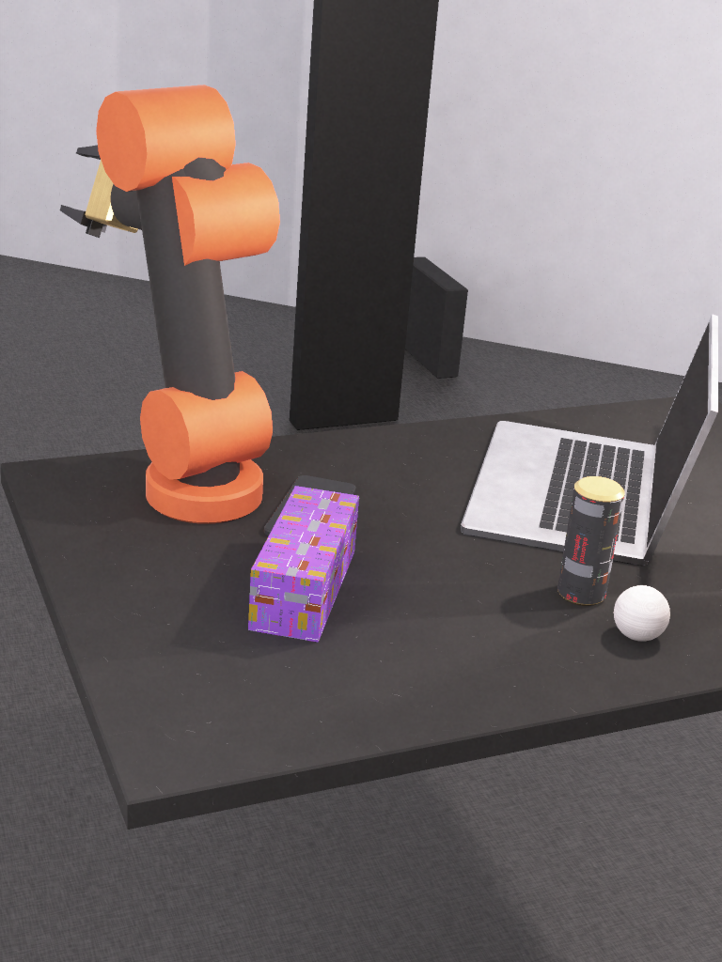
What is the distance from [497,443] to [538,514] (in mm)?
194

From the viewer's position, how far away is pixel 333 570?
1.415 meters

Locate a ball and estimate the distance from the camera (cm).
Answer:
(641,612), 140.4 cm

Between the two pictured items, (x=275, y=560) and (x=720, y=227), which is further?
(x=720, y=227)

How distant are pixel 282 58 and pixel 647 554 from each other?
2845 mm

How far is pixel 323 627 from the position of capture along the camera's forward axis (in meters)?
1.411

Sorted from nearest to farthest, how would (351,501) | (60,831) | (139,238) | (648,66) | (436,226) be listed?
(351,501) < (60,831) < (648,66) < (436,226) < (139,238)

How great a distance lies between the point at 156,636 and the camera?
1.377 metres

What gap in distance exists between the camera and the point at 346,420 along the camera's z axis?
3567 millimetres

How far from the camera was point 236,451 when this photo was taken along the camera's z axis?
5.198 ft

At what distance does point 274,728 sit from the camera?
1259 mm

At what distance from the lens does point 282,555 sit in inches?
54.86

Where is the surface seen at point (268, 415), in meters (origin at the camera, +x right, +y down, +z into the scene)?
(-0.107, -0.075, 1.595)

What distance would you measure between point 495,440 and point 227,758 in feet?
2.439

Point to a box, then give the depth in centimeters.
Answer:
[303, 564], 138.2 centimeters

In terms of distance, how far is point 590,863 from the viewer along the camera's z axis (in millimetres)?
2172

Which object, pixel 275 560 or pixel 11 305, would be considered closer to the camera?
pixel 275 560

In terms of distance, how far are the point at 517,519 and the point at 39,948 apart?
0.926 m

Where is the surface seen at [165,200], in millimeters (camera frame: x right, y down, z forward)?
(-212, -305, 1505)
